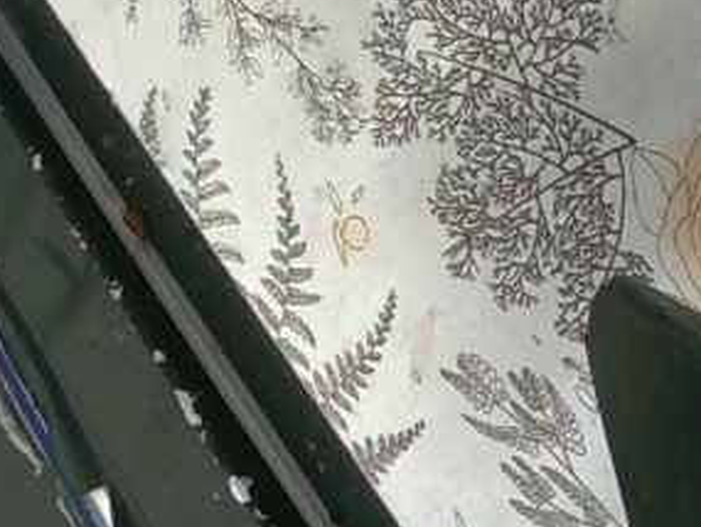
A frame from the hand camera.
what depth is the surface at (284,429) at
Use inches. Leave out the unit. 10.5
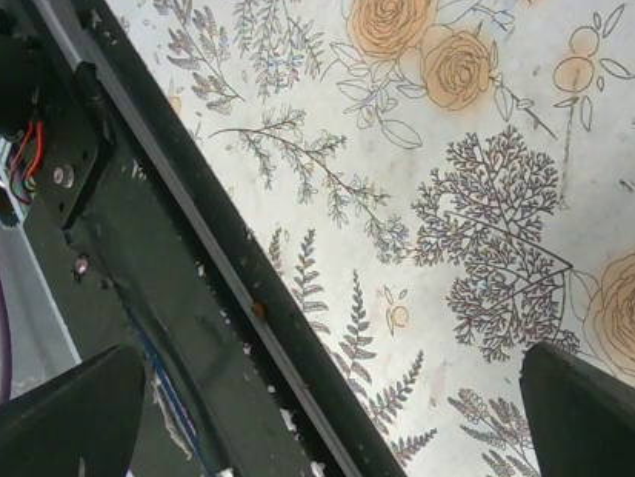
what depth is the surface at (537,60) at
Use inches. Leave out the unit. 8.5
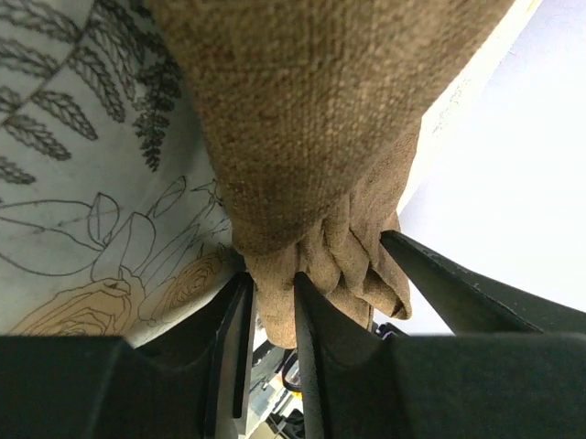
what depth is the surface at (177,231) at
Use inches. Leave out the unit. 3.6
